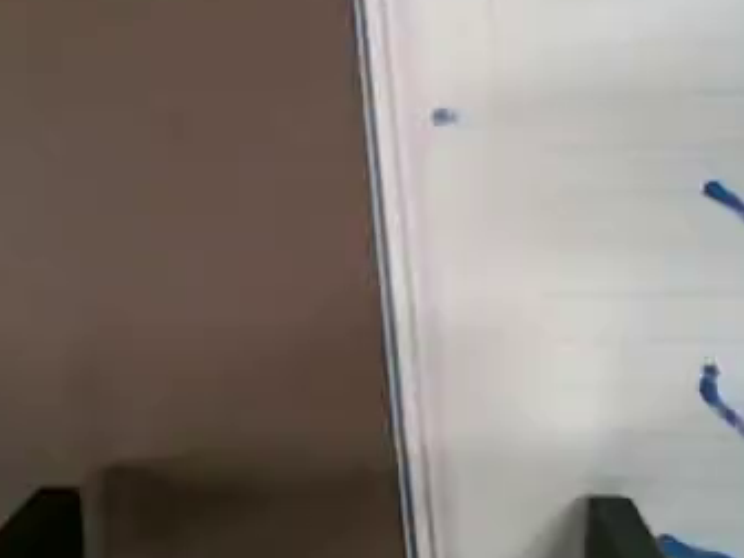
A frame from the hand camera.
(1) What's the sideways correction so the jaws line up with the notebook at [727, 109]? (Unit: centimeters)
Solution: Should be 6.3 cm right.
